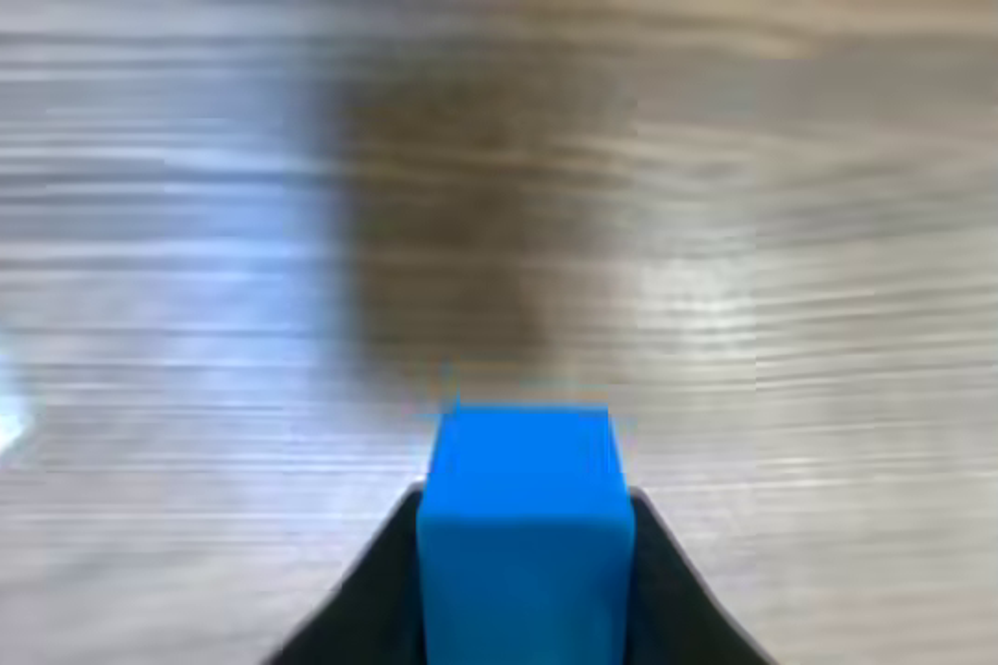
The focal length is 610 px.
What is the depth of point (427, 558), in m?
0.074
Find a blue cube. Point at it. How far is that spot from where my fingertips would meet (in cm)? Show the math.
Where the fingertips would meet: at (518, 524), depth ≈ 9.9 cm
Blue cube: at (525, 516), depth ≈ 7.3 cm
Forward = object depth - fingertip depth = 7.3 - 9.9 = -2.6 cm
Right of the fingertips ≈ 0.1 cm
Down from the fingertips ≈ -0.9 cm
Distance = √(forward² + right² + down²) = √((-2.6)² + 0.1² + (-0.9)²) = 2.8 cm
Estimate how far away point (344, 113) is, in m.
0.101
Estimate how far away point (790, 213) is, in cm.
11.0
